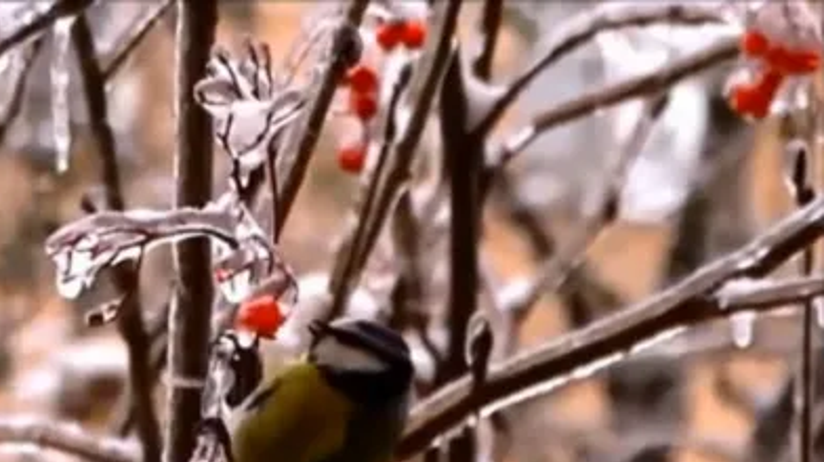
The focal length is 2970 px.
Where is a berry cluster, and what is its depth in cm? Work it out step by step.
Pixel: (371, 82)
Edge pixels: (339, 166), (402, 17)
Size in the image = sqrt((402 - 339)^2 + (166 - 17)^2) = 162 px
Actual size: about 5.8 cm
Distance from the camera = focal length * actual size / size in the image = 2970 * 5.8 / 162 = 106.3 cm
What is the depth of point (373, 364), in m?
0.791
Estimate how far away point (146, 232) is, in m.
0.776
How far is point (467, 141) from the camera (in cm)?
108.5
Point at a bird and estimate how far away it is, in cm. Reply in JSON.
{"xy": [320, 435], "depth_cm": 78.6}
